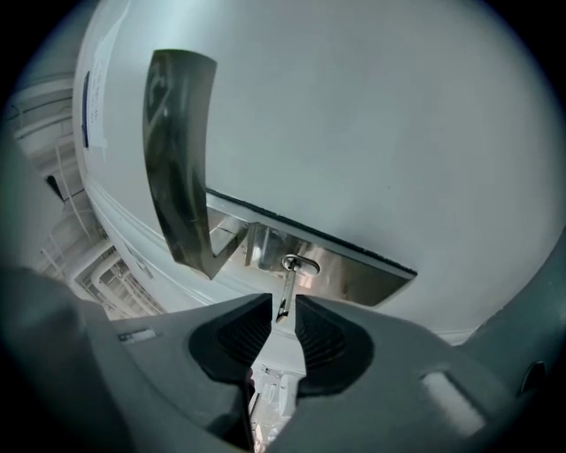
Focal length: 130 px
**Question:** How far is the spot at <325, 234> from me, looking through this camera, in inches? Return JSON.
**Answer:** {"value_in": 3.9}

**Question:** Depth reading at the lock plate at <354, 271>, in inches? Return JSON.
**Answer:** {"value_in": 4.8}

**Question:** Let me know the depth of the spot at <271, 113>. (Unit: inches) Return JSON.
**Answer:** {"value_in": 2.6}

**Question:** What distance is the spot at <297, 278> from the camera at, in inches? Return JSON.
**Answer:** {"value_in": 5.4}

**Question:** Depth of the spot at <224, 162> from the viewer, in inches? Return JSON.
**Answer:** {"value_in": 3.5}

